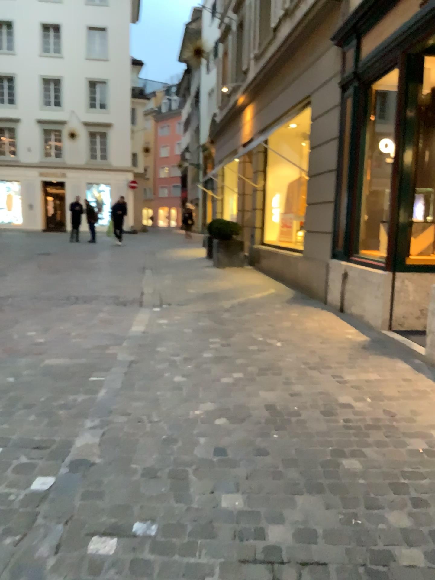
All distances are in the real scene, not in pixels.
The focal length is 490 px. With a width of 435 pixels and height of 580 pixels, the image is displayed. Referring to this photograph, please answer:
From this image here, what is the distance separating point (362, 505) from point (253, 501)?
1.49 feet

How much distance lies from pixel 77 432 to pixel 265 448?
1003mm

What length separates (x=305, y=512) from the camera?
1.99 m

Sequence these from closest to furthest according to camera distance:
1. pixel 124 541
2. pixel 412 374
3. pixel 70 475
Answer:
pixel 124 541, pixel 70 475, pixel 412 374

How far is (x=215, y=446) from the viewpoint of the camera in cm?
253

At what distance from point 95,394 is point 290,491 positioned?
152 centimetres

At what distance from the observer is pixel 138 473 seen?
2238 mm

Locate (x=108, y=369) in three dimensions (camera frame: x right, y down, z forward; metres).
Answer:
(-0.81, 0.64, 3.66)

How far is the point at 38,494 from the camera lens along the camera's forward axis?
2.04 metres

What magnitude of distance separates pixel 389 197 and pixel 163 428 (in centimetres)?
336

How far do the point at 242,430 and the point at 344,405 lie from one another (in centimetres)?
76

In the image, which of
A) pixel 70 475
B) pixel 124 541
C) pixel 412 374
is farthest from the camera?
pixel 412 374

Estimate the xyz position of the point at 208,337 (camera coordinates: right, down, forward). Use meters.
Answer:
(-0.08, 0.52, 4.65)

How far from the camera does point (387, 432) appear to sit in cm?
270

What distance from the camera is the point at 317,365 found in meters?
3.89

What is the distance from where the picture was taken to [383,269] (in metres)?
4.99

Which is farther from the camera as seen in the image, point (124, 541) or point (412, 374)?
point (412, 374)

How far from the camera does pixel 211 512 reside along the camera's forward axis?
1981 millimetres

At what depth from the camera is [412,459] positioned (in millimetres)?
2410

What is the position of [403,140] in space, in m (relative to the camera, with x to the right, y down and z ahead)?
(1.80, -1.38, 4.68)

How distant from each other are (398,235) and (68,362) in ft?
10.8
